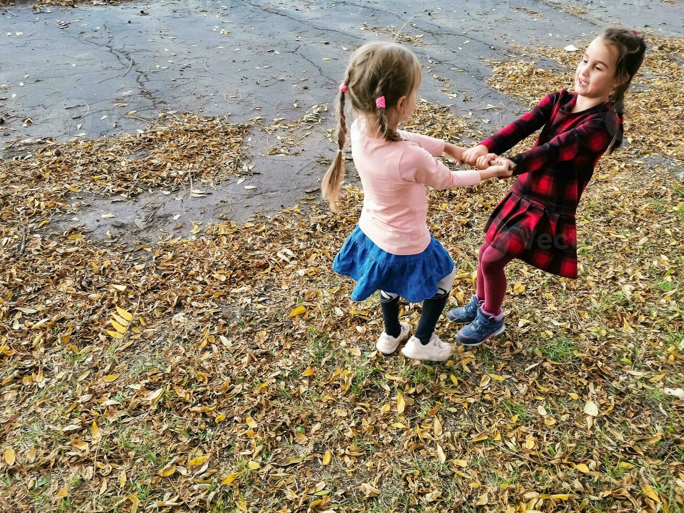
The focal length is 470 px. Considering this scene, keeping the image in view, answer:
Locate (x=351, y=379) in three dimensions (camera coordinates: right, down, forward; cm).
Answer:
(5, 71, 271)

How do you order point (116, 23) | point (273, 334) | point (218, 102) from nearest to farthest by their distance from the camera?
point (273, 334) < point (218, 102) < point (116, 23)

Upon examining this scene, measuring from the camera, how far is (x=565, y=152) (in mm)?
2029

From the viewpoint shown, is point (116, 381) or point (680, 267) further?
point (680, 267)

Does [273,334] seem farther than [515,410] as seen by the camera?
Yes

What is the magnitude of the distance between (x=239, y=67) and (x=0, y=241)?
421cm

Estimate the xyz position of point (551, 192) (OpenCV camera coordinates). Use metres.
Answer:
(0.98, -0.30, 2.19)

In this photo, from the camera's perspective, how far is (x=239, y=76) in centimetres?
647

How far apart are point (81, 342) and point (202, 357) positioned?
78 centimetres

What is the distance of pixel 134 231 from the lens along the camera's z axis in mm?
3805

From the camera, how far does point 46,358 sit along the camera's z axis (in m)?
2.82

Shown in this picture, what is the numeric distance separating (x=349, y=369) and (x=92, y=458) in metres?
1.39

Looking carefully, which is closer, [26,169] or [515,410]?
[515,410]

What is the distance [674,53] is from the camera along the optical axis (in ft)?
23.8

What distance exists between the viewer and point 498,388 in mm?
2660

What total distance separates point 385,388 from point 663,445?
1413 millimetres

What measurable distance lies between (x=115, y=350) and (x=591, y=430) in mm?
2731

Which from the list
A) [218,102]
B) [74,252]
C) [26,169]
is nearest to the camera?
[74,252]

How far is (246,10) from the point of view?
908cm

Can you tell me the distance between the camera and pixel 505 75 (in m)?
6.61

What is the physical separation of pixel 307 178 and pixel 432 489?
3.06m

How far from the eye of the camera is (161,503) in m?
2.17

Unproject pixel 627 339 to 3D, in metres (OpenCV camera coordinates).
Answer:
(1.78, 0.52, 2.92)
